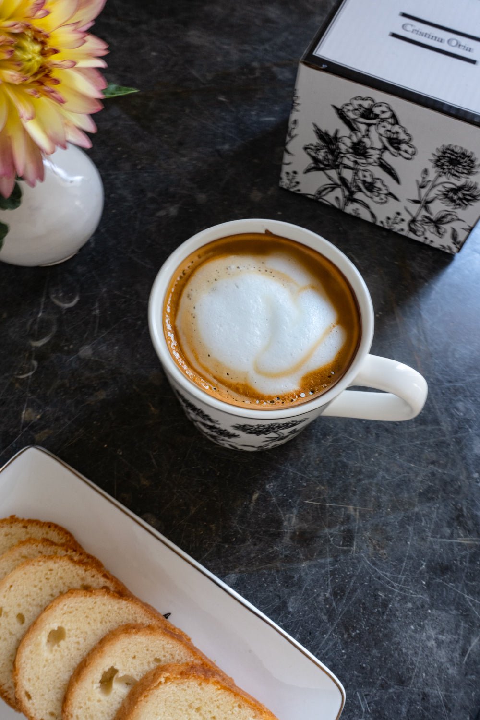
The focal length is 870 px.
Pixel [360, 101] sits 15.0 inches from the camera.
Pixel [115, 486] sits 15.8 inches from the camera.
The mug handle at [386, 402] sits 14.4 inches from the camera.
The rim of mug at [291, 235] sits 14.5 inches from the camera.
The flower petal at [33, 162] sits 12.9 inches from the camera.
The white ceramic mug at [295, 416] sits 13.4 inches from the camera.
